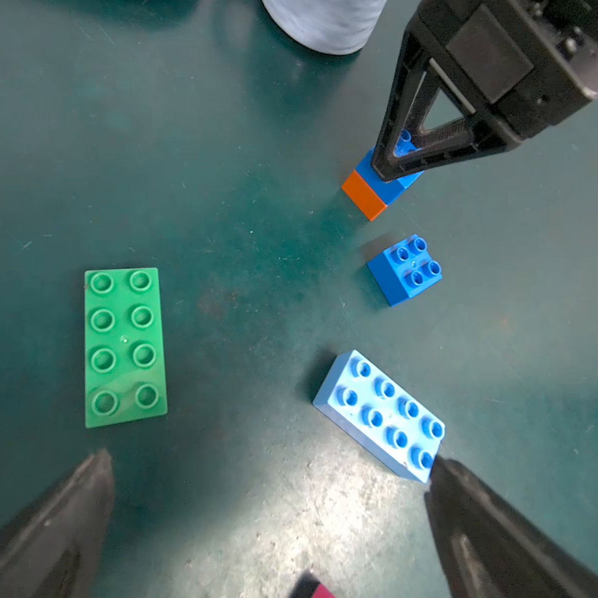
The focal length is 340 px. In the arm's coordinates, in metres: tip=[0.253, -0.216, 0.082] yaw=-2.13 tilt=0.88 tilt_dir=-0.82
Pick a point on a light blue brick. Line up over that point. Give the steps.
Light blue brick: pixel (361, 399)
Going straight down, the gripper lands at: (227, 461)
Offset right in the picture: about 0.063 m
Offset up in the picture: about 0.025 m
Picture right, in the arm's axes = (cos(yaw), sin(yaw)) = (cos(-2.13), sin(-2.13)) = (-0.531, -0.848)
Picture up, in the arm's axes = (-sin(yaw), cos(yaw)) = (0.848, -0.531)
Move = offset right * picture right + offset up * picture up = 0.063 * (-0.531, -0.848) + 0.025 * (0.848, -0.531) = (-0.012, -0.067) m
Target = tip + move = (0.253, -0.216) + (-0.012, -0.067) = (0.241, -0.283) m
Distance to move = sqrt((-0.012)^2 + (-0.067)^2) = 0.068 m
Lined up already (within 0.02 m)? 0.068 >= 0.02, so no
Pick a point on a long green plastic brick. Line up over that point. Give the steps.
Long green plastic brick: pixel (124, 370)
Going straight down, the gripper lands at: (227, 461)
Offset right in the picture: about -0.048 m
Offset up in the picture: about 0.036 m
Picture right, in the arm's axes = (cos(yaw), sin(yaw)) = (cos(-2.13), sin(-2.13)) = (-0.531, -0.848)
Picture up, in the arm's axes = (-sin(yaw), cos(yaw)) = (0.848, -0.531)
Move = offset right * picture right + offset up * picture up = -0.048 * (-0.531, -0.848) + 0.036 * (0.848, -0.531) = (0.056, 0.022) m
Target = tip + move = (0.253, -0.216) + (0.056, 0.022) = (0.309, -0.194) m
Distance to move = sqrt(0.056^2 + 0.022^2) = 0.060 m
Lined up already (within 0.02 m)? 0.060 >= 0.02, so no
